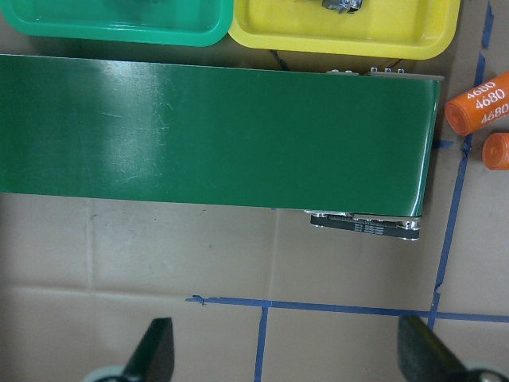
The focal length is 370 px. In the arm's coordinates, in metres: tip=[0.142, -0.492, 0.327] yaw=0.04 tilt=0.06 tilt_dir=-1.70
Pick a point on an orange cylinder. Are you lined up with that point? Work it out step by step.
Orange cylinder: pixel (479, 107)
Spot straight below the gripper: (270, 206)
Error right in the picture: about 0.244 m
Error up in the picture: about 0.110 m
Picture right, in the arm's axes = (cos(yaw), sin(yaw)) = (cos(0.04), sin(0.04)) = (0.999, 0.040)
Picture up, in the arm's axes = (-sin(yaw), cos(yaw)) = (-0.040, 0.999)
Move = error right * picture right + error up * picture up = 0.244 * (0.999, 0.040) + 0.110 * (-0.040, 0.999) = (0.239, 0.120) m
New position = tip + move = (0.142, -0.492) + (0.239, 0.120) = (0.381, -0.372) m
Distance to move = sqrt(0.239^2 + 0.120^2) = 0.267 m
Lined up (within 0.02 m)? 0.267 >= 0.02, so no
